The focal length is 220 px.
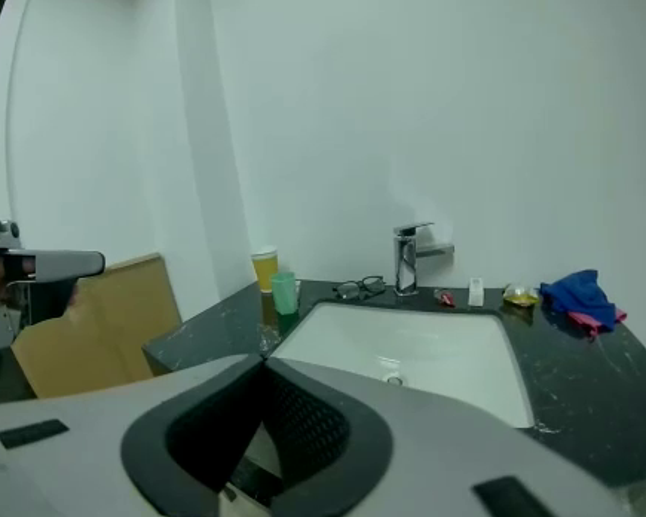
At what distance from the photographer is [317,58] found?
53.1 centimetres

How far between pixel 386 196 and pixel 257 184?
16.78 inches

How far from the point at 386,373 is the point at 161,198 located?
0.863 m

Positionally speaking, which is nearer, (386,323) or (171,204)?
(386,323)

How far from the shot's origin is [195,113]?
55.2cm

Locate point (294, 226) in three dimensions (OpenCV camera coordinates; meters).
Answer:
(-0.090, -0.104, 0.727)

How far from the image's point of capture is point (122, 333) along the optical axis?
0.598 metres

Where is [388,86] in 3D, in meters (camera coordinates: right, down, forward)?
(0.192, -0.437, 0.508)

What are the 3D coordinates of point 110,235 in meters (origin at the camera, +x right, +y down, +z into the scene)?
(-0.759, -0.079, 0.582)

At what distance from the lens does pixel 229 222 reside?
2.352ft

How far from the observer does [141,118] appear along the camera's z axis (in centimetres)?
58.9

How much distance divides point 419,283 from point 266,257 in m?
0.437

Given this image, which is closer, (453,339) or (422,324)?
(453,339)

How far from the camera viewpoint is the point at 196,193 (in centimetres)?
59.1

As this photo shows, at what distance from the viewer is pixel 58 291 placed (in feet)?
0.407

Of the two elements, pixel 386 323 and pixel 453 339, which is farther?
pixel 386 323

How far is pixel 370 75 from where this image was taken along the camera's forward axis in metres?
0.509

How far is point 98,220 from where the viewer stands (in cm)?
53.7

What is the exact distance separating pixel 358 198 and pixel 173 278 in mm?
764

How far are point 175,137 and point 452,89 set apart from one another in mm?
796

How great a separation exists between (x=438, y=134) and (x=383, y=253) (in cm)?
34.0

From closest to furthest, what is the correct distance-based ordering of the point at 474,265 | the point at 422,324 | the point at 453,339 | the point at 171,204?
the point at 453,339
the point at 422,324
the point at 474,265
the point at 171,204

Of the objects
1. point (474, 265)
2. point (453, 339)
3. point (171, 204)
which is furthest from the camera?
point (171, 204)
